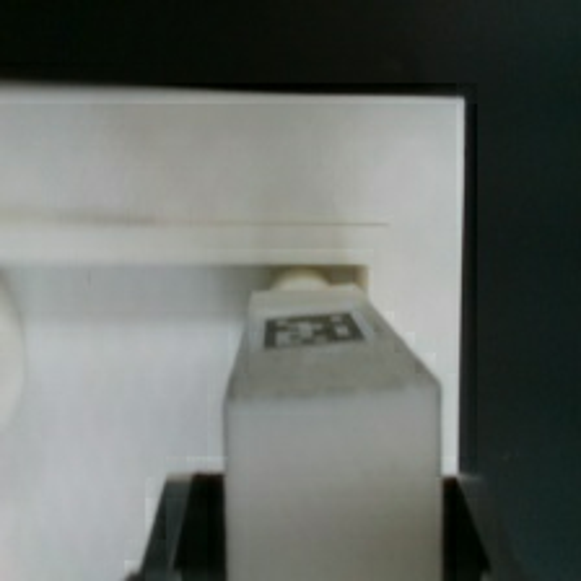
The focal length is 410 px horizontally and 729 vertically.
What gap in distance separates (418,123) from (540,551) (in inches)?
4.22

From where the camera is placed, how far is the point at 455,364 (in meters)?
0.119

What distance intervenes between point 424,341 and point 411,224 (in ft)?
0.064

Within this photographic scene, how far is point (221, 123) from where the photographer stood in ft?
0.375

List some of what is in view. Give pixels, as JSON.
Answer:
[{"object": "leg", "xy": [328, 390]}]

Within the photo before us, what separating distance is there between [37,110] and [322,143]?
0.079 metres

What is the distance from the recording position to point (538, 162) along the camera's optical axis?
0.143 m

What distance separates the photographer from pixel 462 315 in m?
0.147

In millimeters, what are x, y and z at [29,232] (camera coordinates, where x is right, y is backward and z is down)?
(-75, -116, -9)

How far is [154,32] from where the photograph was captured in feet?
0.457

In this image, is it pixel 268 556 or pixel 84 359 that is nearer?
pixel 268 556

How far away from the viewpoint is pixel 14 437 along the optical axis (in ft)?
0.483

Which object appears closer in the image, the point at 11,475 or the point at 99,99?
the point at 99,99

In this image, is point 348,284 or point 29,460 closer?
point 348,284

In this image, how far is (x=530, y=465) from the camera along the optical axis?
15.1cm

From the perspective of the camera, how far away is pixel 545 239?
145mm

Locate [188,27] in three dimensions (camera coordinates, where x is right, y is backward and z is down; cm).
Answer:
(-3.6, -13.9, -4.9)

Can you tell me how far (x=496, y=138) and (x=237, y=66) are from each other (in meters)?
0.090
